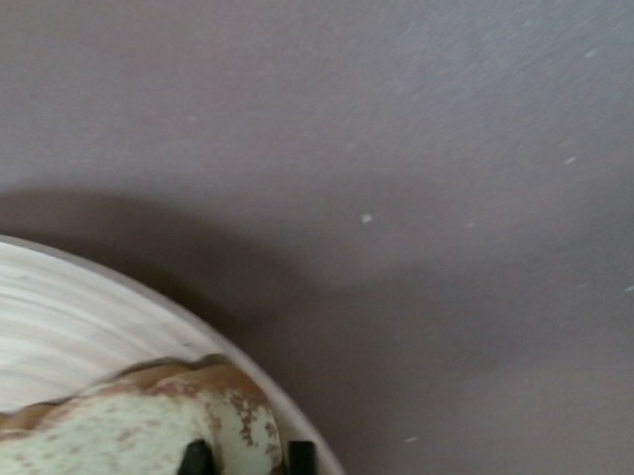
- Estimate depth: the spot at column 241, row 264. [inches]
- 8.3 in.
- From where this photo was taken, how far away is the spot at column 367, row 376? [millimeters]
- It's roughly 214 mm from the lens.
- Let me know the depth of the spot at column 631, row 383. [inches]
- Its depth is about 8.1 in.
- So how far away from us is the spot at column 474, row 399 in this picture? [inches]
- Approximately 8.3 in.
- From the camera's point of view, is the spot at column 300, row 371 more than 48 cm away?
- No.
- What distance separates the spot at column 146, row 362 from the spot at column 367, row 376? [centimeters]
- 8.2 cm
